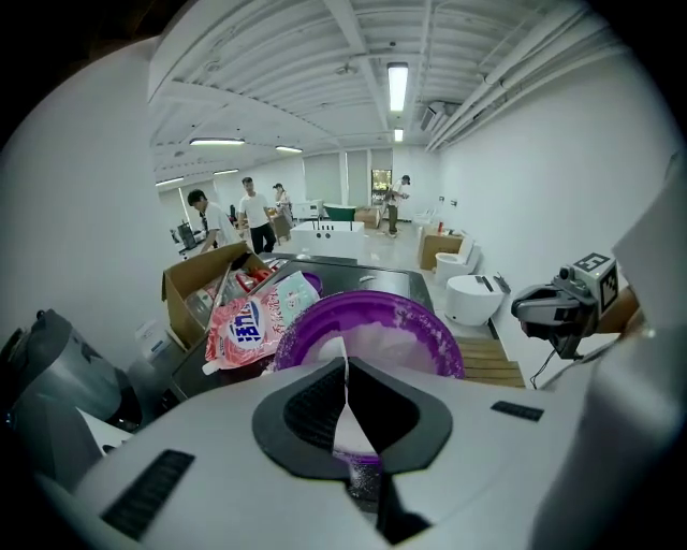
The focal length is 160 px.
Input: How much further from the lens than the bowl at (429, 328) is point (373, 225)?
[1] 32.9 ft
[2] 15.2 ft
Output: [2] 15.2 ft
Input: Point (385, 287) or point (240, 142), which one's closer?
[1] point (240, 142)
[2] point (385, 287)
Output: [2] point (385, 287)
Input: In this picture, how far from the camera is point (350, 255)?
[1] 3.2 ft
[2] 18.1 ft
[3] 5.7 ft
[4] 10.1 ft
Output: [4] 10.1 ft
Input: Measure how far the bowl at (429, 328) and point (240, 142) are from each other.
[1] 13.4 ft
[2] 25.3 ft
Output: [1] 13.4 ft
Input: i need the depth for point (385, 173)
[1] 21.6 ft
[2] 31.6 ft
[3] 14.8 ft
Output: [3] 14.8 ft
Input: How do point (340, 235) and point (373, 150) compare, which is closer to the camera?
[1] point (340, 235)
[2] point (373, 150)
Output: [1] point (340, 235)
